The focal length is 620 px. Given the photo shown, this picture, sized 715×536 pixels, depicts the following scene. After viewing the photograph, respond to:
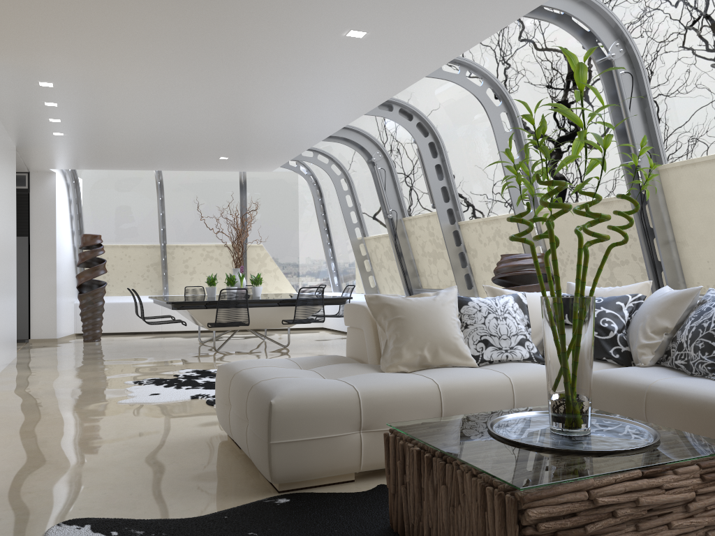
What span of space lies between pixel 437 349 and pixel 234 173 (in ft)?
29.3

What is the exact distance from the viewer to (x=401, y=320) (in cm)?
370

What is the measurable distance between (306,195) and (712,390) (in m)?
9.94

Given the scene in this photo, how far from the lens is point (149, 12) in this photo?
4342 mm

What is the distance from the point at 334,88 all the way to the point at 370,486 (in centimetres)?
422

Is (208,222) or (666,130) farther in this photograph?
(208,222)

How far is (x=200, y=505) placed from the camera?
2.80 m

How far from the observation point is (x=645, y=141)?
2.39 meters

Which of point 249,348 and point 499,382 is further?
point 249,348

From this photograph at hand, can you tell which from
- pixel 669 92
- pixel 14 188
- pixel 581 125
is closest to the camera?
pixel 581 125

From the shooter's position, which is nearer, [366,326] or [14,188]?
[366,326]

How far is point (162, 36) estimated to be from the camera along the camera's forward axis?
4.77 m

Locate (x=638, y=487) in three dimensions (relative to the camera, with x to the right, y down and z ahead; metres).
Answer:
(0.86, 0.67, 1.89)

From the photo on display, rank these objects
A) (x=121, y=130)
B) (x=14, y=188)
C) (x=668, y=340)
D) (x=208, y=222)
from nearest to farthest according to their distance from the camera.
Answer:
(x=668, y=340), (x=121, y=130), (x=14, y=188), (x=208, y=222)

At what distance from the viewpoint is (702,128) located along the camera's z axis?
477cm

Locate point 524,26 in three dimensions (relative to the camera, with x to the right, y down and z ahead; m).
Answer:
(1.48, -2.14, 5.49)

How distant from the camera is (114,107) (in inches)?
263

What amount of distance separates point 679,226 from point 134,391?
495 centimetres

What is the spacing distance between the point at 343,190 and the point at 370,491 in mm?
8246

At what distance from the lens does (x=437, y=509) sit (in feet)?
7.11

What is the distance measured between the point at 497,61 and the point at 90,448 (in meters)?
4.99

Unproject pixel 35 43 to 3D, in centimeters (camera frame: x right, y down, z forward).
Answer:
(-253, -177, 487)

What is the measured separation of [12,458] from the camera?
3.59m
